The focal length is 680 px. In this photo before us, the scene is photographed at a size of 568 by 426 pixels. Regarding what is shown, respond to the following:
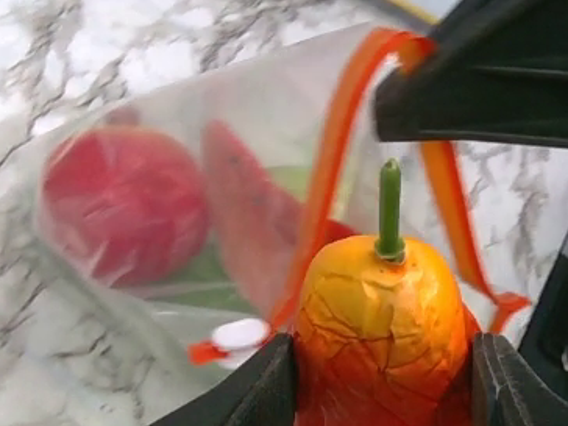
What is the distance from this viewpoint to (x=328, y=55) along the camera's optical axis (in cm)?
21.9

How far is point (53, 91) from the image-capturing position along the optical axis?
46.2 centimetres

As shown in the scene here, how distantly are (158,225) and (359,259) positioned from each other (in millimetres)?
183

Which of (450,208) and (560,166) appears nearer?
(450,208)

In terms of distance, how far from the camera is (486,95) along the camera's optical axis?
208mm

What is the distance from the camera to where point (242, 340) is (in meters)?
0.210

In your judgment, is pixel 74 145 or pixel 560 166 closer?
pixel 74 145

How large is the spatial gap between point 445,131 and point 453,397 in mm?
109

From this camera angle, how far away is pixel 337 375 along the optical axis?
128mm

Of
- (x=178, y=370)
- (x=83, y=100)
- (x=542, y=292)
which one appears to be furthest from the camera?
(x=542, y=292)

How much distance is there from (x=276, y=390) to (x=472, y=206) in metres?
0.474

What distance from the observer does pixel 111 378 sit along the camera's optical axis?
0.387 m

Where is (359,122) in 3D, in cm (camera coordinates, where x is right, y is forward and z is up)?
(2.5, 21.7, 2.9)

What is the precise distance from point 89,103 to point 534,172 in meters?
0.387

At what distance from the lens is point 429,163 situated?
232mm

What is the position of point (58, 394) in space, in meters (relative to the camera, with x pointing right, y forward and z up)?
(-0.115, 0.374, -0.095)

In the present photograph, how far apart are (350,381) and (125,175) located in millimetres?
192

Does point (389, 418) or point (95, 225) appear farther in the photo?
point (95, 225)

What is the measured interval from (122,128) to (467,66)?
0.159 meters

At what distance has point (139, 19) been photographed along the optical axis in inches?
20.34

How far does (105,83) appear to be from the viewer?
0.479 meters

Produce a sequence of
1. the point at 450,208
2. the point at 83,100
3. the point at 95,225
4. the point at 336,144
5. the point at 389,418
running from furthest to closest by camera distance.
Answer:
the point at 83,100 → the point at 95,225 → the point at 450,208 → the point at 336,144 → the point at 389,418

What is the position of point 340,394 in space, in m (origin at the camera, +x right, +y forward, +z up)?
(0.011, 0.128, -0.035)
